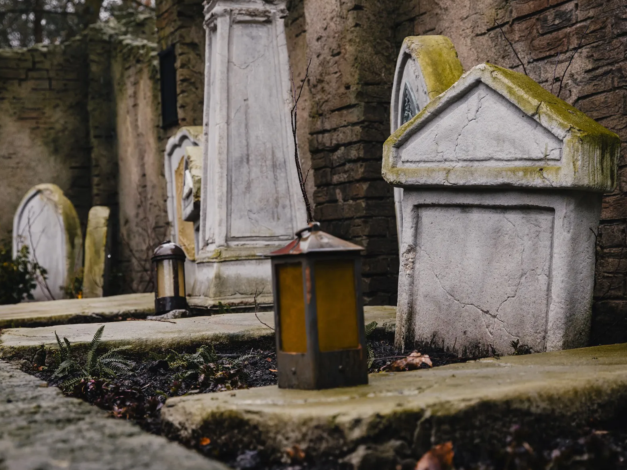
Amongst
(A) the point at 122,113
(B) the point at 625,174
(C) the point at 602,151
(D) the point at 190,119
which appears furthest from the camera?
(A) the point at 122,113

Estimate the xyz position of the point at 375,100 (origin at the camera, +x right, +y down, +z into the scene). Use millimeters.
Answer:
(394, -856, 5224)

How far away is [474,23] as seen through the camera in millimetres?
4588

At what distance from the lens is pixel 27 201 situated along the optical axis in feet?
29.1

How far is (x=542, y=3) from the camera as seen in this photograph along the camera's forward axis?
410cm

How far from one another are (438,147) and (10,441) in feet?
6.06

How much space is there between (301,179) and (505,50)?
1.29 meters

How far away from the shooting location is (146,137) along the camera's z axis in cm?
948

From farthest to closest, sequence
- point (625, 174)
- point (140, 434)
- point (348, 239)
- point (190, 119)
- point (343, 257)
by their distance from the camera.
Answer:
point (190, 119)
point (348, 239)
point (625, 174)
point (343, 257)
point (140, 434)

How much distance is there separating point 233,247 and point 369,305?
0.93 meters

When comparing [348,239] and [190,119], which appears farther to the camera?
[190,119]

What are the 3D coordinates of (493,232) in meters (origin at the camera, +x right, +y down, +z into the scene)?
(0.61, -0.01, 2.78)

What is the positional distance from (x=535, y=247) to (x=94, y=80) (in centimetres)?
893

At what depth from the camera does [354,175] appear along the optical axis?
17.3 ft

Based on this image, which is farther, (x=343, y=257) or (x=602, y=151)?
(x=602, y=151)

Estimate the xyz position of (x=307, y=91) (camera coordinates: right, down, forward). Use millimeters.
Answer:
(-41, -1057, 6066)

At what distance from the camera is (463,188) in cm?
286

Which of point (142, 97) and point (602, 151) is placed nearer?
point (602, 151)

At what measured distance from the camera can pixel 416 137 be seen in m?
3.03

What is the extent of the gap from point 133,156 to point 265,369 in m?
7.51

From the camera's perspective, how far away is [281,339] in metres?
2.02

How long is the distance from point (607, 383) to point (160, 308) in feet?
10.7

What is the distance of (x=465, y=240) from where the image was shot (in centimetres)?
288
